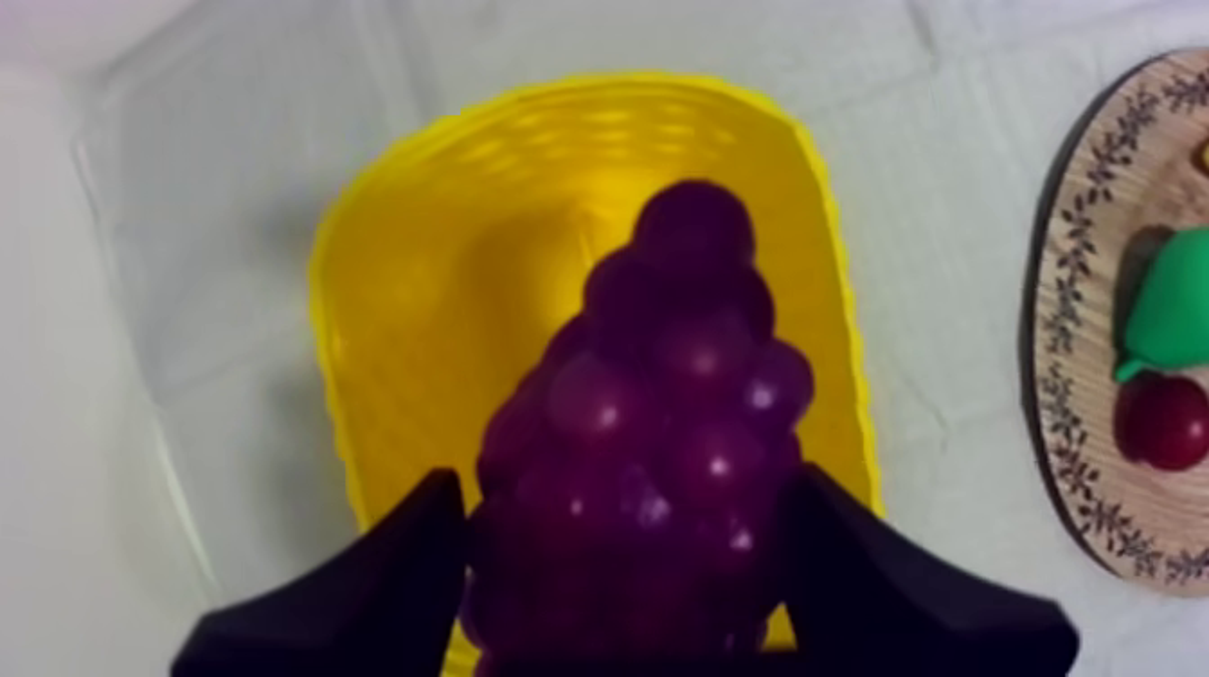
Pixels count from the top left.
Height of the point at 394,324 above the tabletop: 6 cm
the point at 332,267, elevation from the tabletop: 11 cm
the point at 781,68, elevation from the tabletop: 0 cm
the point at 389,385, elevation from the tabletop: 7 cm
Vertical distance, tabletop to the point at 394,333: 6 cm
